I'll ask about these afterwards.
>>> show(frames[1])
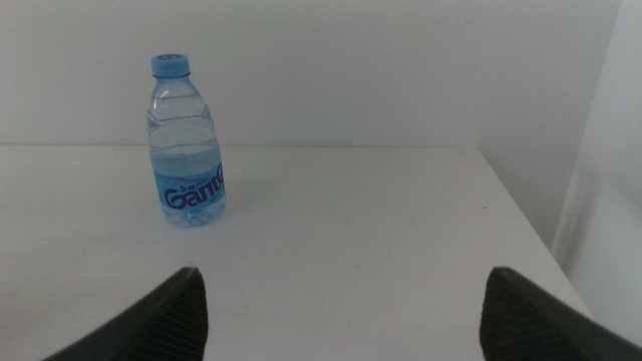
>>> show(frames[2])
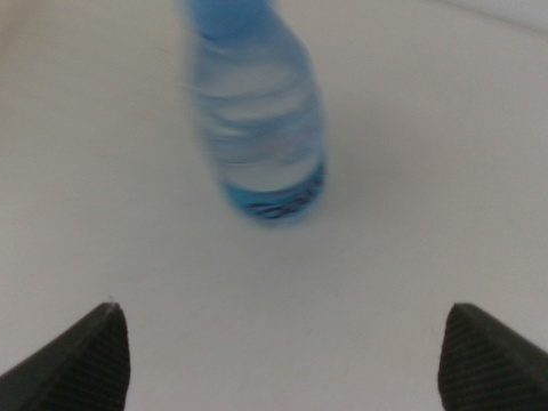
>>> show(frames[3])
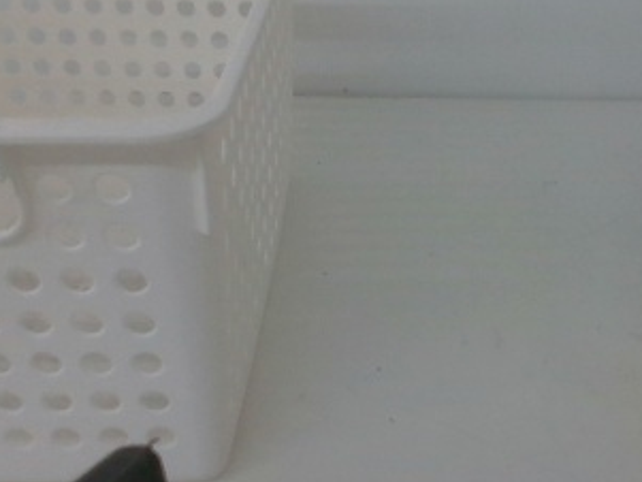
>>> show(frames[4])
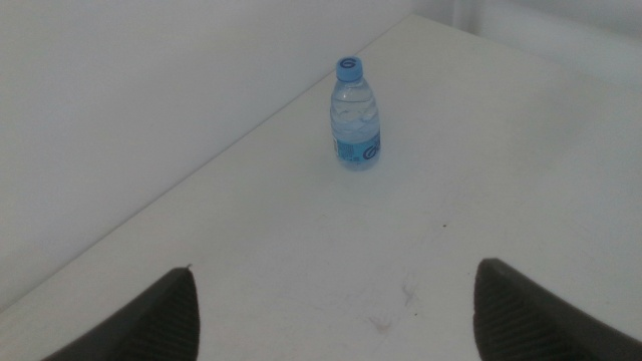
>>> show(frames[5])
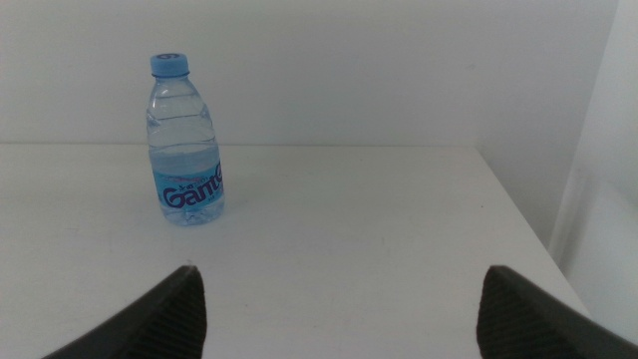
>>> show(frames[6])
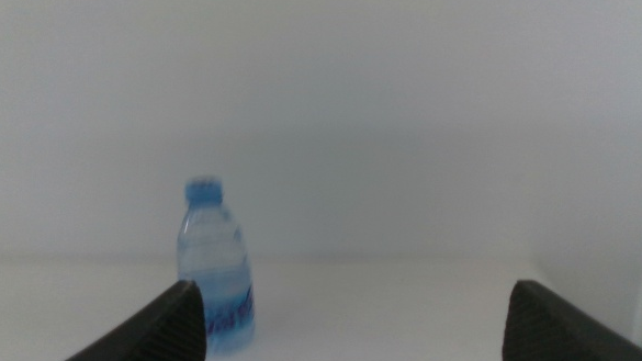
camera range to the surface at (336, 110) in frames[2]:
35.5 cm.
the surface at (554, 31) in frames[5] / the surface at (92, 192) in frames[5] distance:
59.2 cm.
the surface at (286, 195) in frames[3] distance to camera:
50.1 cm.
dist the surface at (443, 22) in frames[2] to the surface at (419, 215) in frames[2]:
15.4 cm.
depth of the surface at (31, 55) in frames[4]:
46.3 cm.
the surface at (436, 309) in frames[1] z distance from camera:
35.8 cm.
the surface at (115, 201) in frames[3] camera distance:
26.5 cm.
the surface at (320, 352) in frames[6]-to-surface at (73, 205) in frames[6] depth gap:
20.2 cm.
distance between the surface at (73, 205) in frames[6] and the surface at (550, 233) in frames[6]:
61.2 cm.
